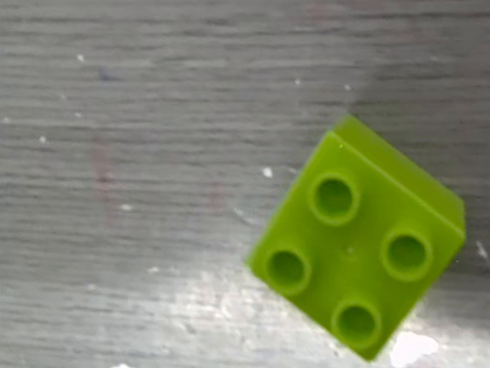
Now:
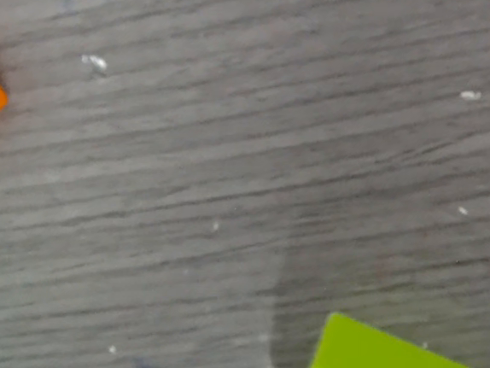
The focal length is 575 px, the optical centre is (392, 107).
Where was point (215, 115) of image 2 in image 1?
out of view
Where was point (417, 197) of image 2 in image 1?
out of view
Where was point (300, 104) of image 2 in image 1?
out of view
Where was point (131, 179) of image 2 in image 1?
out of view
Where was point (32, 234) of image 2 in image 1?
out of view
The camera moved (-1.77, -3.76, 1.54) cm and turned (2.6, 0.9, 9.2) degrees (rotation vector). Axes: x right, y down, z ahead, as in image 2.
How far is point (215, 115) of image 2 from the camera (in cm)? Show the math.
Same point in image 1: out of view, so can't triangulate
Depth ~ 10.4 cm
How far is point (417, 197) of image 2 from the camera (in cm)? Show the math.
Same point in image 1: out of view, so can't triangulate
Depth ~ 10.2 cm
